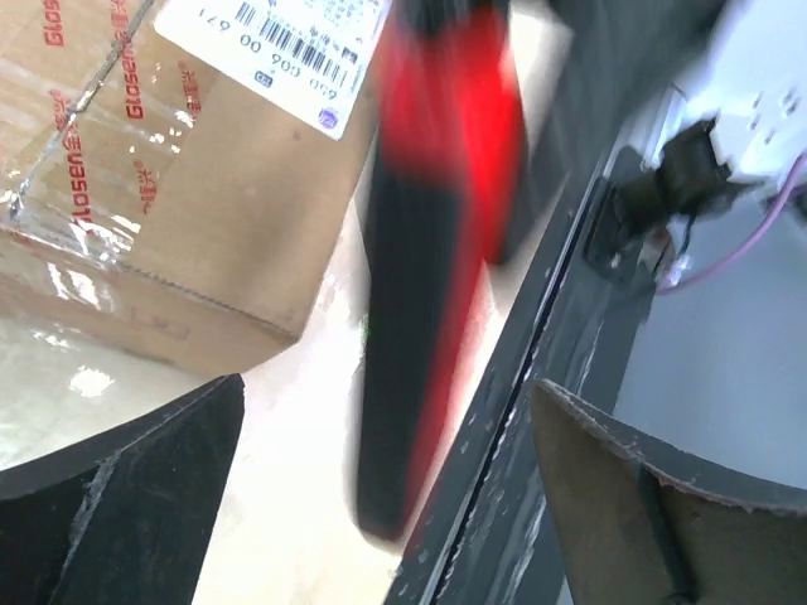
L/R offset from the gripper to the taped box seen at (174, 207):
Left: 7cm
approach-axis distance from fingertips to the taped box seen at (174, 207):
5cm
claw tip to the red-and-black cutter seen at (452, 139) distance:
9cm
